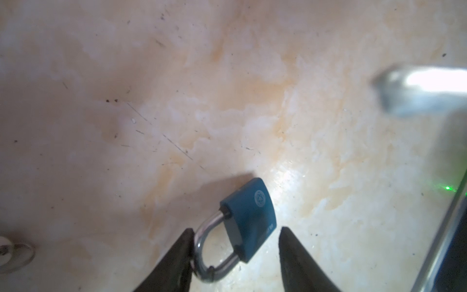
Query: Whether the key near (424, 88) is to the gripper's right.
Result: Yes
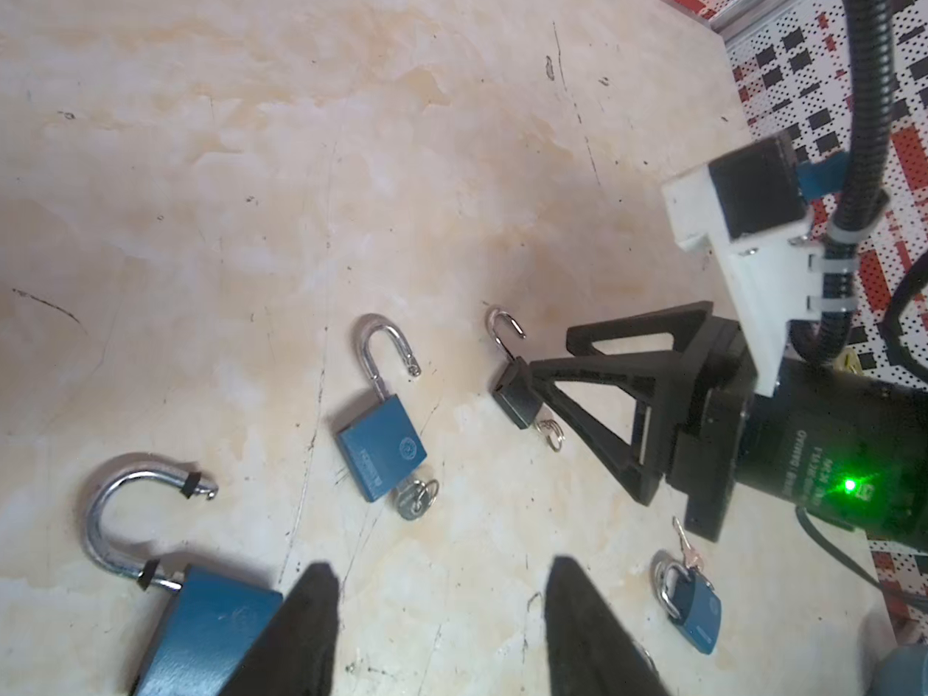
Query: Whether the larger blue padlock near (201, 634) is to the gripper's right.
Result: No
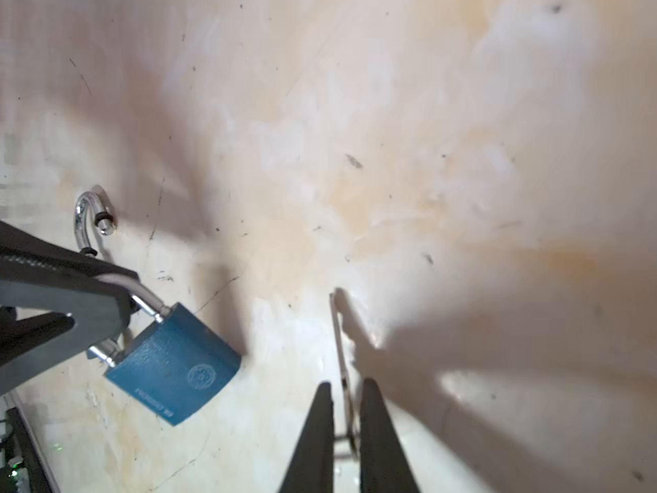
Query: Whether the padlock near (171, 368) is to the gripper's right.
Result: No
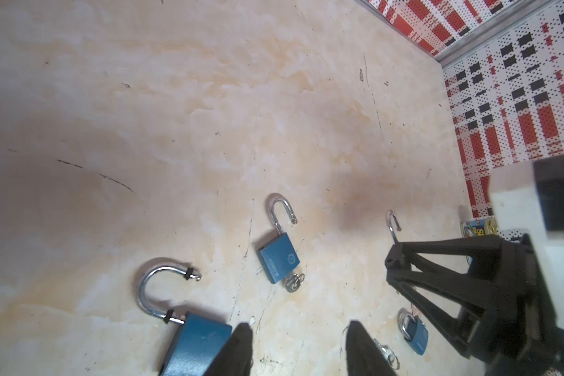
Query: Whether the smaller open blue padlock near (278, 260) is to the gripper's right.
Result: No
